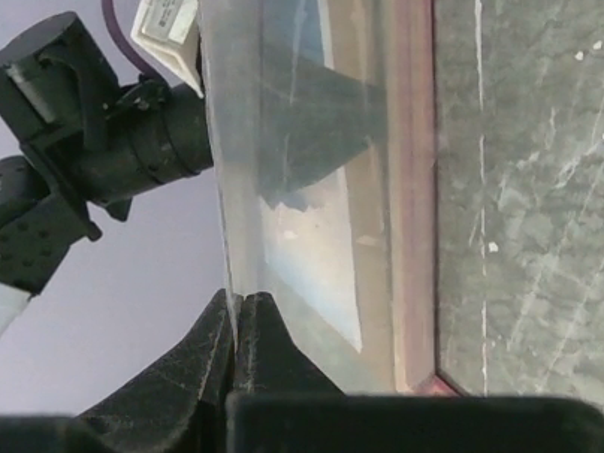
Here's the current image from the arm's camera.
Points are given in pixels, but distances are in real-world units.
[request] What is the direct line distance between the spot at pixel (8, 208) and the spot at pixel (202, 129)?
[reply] about 13.0 cm
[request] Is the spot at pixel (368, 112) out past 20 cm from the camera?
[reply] yep
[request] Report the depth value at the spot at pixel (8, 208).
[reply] about 39.2 cm
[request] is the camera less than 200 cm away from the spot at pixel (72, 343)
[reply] yep
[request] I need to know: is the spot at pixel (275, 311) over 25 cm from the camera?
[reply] nope
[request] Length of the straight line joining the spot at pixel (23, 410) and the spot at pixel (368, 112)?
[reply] about 67.8 cm
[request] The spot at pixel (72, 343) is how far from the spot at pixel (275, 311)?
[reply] about 79.1 cm
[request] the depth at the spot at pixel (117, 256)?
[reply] about 82.8 cm
